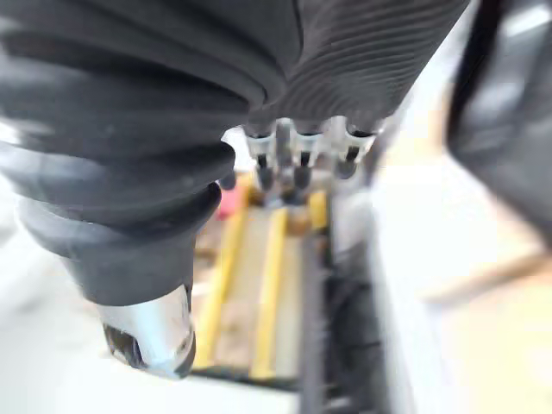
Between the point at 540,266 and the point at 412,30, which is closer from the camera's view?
the point at 412,30

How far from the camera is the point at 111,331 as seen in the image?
0.084m

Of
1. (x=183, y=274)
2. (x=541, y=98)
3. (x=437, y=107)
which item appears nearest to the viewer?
(x=183, y=274)

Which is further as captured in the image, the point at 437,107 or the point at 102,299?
the point at 437,107

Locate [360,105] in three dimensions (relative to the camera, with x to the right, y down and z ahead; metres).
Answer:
(0.030, -0.037, 0.087)

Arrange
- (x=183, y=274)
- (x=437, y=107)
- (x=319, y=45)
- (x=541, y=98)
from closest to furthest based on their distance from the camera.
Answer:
(x=319, y=45) < (x=183, y=274) < (x=541, y=98) < (x=437, y=107)

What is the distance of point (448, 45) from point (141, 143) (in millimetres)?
209

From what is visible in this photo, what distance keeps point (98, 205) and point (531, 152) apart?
0.201 m

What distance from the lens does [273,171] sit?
6.60 inches

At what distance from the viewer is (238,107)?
60mm

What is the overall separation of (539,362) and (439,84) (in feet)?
0.580

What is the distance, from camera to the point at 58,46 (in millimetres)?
34

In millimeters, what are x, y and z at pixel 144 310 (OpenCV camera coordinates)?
(-39, 29, 81)

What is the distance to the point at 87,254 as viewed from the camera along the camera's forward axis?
0.057 metres

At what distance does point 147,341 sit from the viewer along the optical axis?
8.9 centimetres

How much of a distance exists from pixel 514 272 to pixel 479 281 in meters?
0.020

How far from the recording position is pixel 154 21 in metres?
0.036

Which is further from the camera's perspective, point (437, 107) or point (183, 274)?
point (437, 107)

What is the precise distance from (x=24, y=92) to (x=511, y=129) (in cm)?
21.1

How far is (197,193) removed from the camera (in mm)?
71

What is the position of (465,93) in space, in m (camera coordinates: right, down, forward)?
(0.127, -0.081, 0.167)

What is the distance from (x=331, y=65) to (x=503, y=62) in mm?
150

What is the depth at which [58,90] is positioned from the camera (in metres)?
0.037
